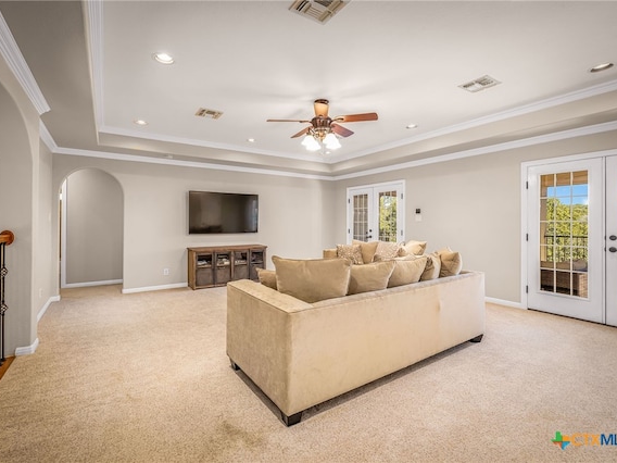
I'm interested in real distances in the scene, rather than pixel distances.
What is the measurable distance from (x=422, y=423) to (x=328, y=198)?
629cm

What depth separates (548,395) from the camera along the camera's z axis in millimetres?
2339

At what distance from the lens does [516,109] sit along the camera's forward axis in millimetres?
3993

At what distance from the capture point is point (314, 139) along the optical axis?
11.9ft

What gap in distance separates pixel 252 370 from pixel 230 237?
4.49m

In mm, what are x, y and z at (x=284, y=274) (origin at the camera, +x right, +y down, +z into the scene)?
(-179, 306, 2268)

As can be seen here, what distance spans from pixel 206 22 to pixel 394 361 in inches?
113

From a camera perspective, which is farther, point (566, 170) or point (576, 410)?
point (566, 170)

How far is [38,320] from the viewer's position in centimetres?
376

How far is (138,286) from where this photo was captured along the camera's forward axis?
5473 millimetres

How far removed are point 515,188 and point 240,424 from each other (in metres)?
4.69

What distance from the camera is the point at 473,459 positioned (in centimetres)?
169

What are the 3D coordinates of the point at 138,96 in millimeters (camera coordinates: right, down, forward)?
(-1901, -1509, 3473)

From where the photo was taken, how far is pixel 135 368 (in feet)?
8.52

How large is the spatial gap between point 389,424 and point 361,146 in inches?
189

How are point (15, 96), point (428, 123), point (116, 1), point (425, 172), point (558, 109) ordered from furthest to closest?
point (425, 172) → point (428, 123) → point (558, 109) → point (15, 96) → point (116, 1)

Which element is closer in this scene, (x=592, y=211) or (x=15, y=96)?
(x=15, y=96)

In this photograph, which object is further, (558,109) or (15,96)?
(558,109)

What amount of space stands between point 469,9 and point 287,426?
2938mm

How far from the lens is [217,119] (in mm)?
4282

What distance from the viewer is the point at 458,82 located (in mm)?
3247

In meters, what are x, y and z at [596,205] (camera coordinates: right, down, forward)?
(3.49, -0.31, 3.99)

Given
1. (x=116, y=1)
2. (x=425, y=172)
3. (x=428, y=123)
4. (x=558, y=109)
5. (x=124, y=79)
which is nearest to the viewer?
(x=116, y=1)
